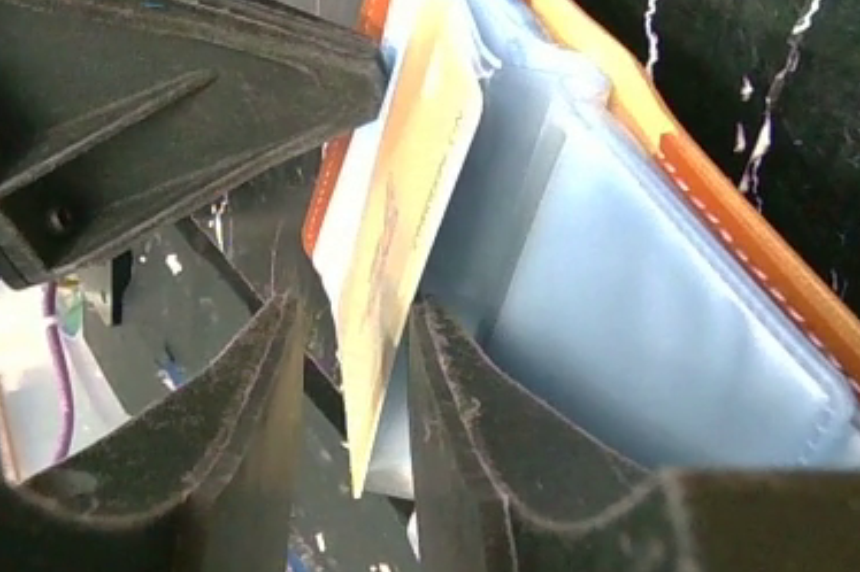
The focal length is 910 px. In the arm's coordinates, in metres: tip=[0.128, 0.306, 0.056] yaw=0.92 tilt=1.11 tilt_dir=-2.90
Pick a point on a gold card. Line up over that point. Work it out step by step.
Gold card: at (435, 109)
Going straight down, the gripper lands at: (385, 311)
Offset right in the image ~ 0.005 m
Offset up in the image ~ 0.035 m
Image right, in the arm's axes = (cos(yaw), sin(yaw)) = (cos(0.92), sin(0.92)) = (0.606, 0.796)
Image up, in the arm's axes = (-sin(yaw), cos(yaw)) = (-0.796, 0.606)
Move = offset right * image right + offset up * image up = 0.005 * (0.606, 0.796) + 0.035 * (-0.796, 0.606) = (-0.025, 0.025) m
Target = tip + move = (0.128, 0.306) + (-0.025, 0.025) = (0.103, 0.331) m
Distance to move = sqrt((-0.025)**2 + 0.025**2) = 0.035 m
Lined up to begin with (within 0.02 m)? 0.035 >= 0.02, so no
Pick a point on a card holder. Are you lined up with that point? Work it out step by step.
Card holder: at (615, 272)
Going straight down, the gripper lands at: (385, 311)
Offset right in the image ~ 0.042 m
Offset up in the image ~ 0.018 m
Image right, in the arm's axes = (cos(yaw), sin(yaw)) = (cos(0.92), sin(0.92)) = (0.606, 0.796)
Image up, in the arm's axes = (-sin(yaw), cos(yaw)) = (-0.796, 0.606)
Move = offset right * image right + offset up * image up = 0.042 * (0.606, 0.796) + 0.018 * (-0.796, 0.606) = (0.011, 0.044) m
Target = tip + move = (0.128, 0.306) + (0.011, 0.044) = (0.139, 0.350) m
Distance to move = sqrt(0.011**2 + 0.044**2) = 0.045 m
Lined up (within 0.02 m)? 0.045 >= 0.02, so no
